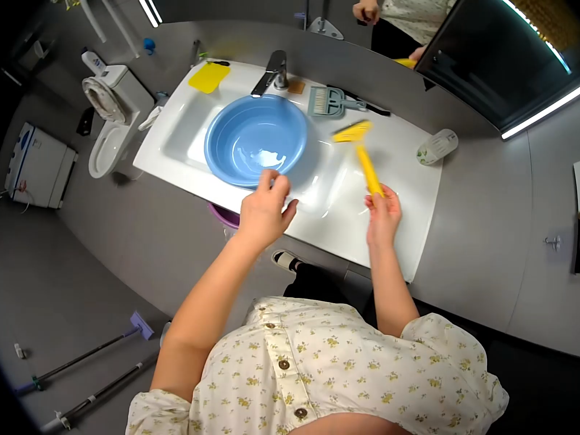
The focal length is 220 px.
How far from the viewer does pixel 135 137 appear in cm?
127.1

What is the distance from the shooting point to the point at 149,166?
0.628 metres

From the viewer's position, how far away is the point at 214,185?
2.101 ft

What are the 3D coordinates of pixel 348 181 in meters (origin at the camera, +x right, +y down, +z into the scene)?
(0.179, -0.112, 0.663)

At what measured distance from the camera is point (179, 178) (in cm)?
62.9

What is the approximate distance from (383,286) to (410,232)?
0.968 ft

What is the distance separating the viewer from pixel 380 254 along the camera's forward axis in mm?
407

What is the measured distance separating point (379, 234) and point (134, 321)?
54.35 inches

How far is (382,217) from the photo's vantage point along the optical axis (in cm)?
41.1

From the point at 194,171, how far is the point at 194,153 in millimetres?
187

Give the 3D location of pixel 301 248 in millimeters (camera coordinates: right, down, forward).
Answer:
(70, 185, 1318)

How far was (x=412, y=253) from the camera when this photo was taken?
0.585 meters

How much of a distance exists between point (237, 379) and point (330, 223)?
0.518 meters

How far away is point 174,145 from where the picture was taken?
28.39 inches

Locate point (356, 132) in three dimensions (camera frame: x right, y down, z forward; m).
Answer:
(0.145, -0.190, 0.456)

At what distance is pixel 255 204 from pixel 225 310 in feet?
0.590

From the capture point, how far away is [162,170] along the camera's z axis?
2.075 feet

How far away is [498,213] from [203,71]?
1.073 metres
